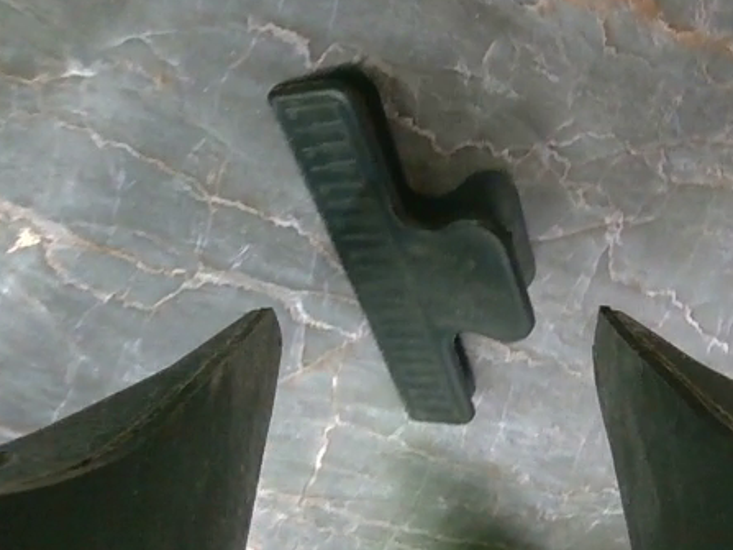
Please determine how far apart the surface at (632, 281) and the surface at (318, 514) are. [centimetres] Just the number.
12.5
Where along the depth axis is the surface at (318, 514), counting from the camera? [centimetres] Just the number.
23.3
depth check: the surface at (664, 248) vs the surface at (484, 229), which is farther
surface at (664, 248)
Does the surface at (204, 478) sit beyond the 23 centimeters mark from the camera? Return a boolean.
False
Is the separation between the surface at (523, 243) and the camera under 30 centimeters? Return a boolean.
True
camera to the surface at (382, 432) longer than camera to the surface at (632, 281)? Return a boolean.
True
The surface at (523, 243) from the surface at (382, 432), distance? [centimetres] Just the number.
7.5
